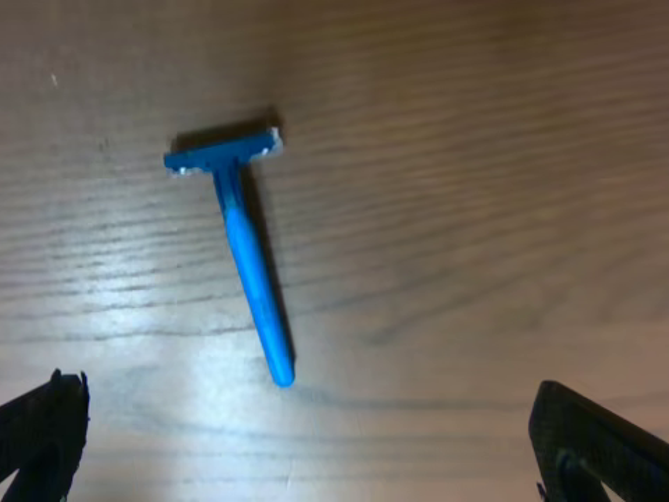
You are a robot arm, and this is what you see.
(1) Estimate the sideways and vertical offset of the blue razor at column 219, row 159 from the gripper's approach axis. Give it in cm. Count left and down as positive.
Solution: [3.2, -3.3]
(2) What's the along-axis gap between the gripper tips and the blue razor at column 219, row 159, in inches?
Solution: 3.5
